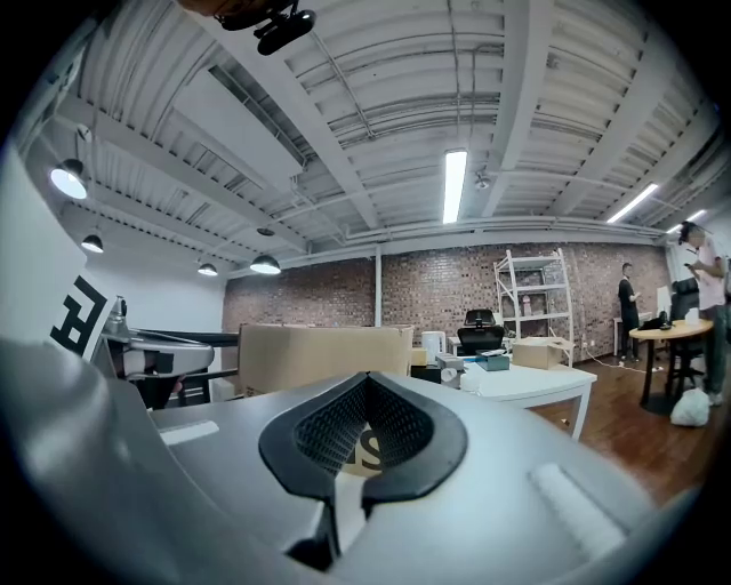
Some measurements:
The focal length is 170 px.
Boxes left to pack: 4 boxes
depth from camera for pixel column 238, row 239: about 3.69 metres
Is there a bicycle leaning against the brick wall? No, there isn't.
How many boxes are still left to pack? There are 4 boxes left to pack.
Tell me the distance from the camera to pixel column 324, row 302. about 3.66 metres
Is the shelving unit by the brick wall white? Yes, it is white.
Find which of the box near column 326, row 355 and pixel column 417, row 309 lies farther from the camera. pixel column 417, row 309
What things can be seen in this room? There are cardboard boxes, tables, a white shelving unit, office chairs, ceiling lights, a white plastic bag and two people.
